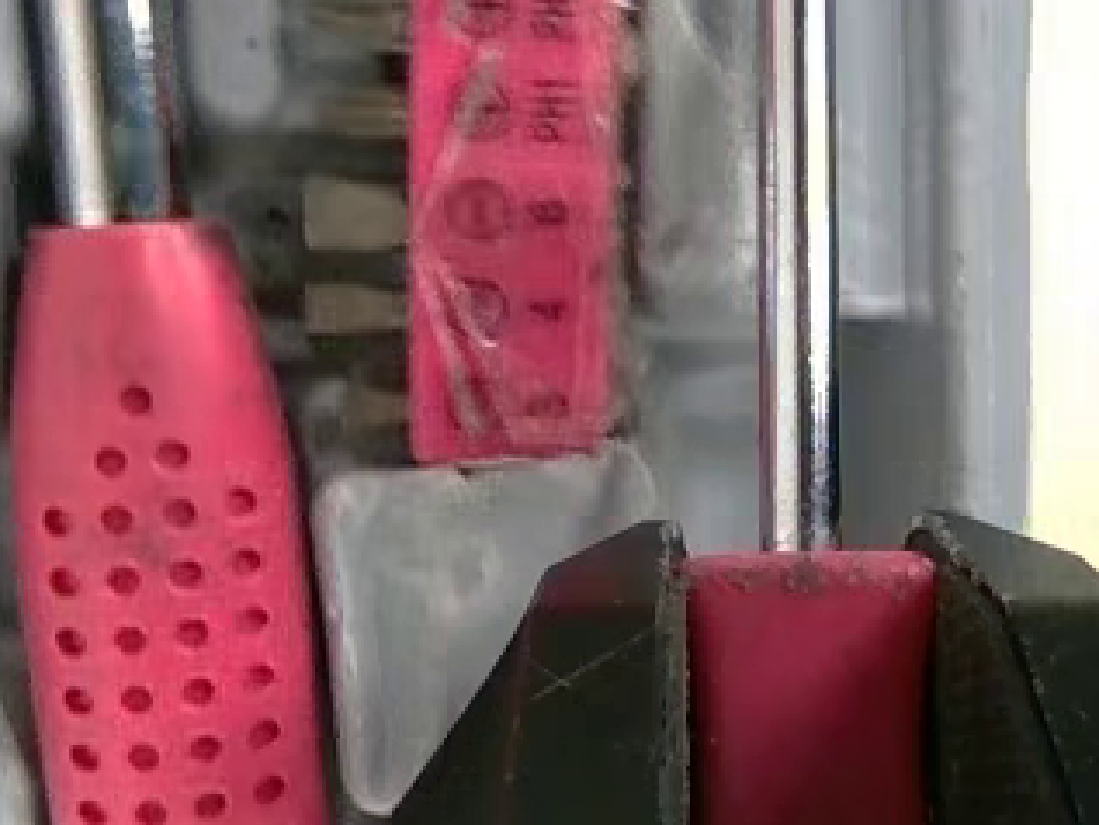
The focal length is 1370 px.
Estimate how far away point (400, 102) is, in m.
0.111
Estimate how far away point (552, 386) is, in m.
0.113
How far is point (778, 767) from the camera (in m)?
0.084
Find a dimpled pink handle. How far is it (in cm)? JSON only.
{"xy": [157, 487], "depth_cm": 10.6}
